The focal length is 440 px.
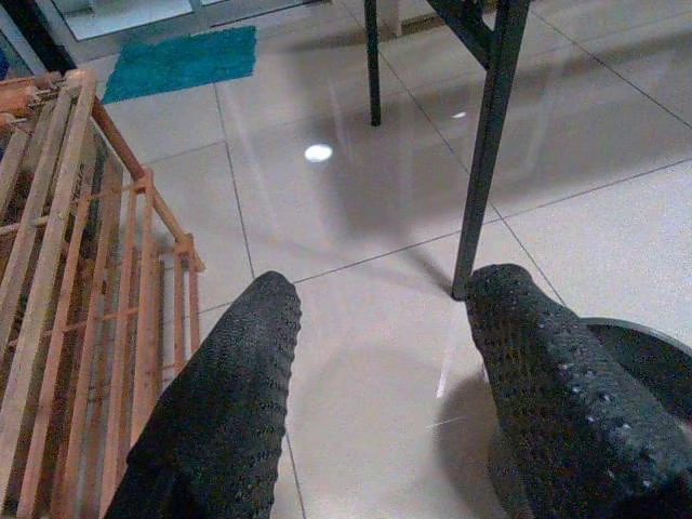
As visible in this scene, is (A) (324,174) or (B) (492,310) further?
(A) (324,174)

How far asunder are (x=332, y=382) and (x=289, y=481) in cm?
17.6

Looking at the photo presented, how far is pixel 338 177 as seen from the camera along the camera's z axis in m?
1.092

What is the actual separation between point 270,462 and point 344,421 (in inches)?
28.55

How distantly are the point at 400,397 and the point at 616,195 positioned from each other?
0.673 metres

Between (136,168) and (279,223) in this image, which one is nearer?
(136,168)

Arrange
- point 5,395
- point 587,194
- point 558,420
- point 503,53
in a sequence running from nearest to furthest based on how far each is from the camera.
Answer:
1. point 558,420
2. point 5,395
3. point 503,53
4. point 587,194

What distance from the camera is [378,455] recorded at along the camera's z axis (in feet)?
2.341

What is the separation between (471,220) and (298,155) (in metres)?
0.613

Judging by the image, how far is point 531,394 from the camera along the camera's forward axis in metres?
0.065

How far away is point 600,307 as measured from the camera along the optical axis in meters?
0.825

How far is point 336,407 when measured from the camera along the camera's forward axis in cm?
76.7

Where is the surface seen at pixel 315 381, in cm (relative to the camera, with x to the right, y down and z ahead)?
(-6.1, 22.5, 79.9)

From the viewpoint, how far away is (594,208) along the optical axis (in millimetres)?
962

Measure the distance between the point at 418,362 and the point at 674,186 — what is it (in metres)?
0.715

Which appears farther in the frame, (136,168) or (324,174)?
(324,174)

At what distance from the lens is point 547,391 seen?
0.204 feet

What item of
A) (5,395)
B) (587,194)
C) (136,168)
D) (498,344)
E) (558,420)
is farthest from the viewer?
(587,194)

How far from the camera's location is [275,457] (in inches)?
2.86

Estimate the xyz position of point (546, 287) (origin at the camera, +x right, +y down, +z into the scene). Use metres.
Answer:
(0.392, 0.059, 0.865)

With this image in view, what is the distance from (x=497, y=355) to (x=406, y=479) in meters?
0.696

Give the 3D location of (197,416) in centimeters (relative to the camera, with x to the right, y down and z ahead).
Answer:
(-2.1, 2.2, 6.0)

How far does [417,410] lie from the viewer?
747mm
